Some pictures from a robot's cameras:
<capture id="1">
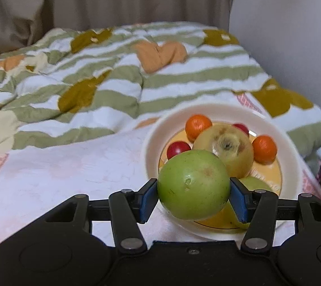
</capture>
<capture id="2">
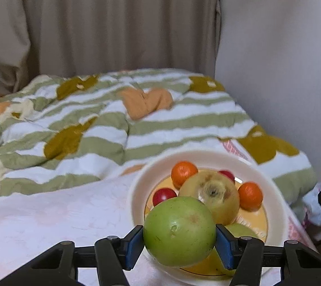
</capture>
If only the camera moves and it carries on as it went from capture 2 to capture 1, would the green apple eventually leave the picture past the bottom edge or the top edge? The top edge
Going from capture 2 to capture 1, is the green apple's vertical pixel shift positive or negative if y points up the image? Positive
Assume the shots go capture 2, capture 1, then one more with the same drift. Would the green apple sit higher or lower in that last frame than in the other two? Higher
